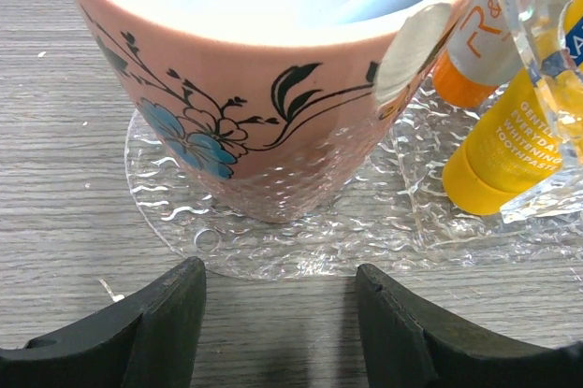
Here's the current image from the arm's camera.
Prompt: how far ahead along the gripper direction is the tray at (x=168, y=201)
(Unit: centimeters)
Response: 2.9 centimeters.

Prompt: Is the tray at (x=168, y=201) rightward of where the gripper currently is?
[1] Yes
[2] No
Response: [2]

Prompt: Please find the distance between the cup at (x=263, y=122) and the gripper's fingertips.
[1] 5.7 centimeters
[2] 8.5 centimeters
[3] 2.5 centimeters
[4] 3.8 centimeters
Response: [2]

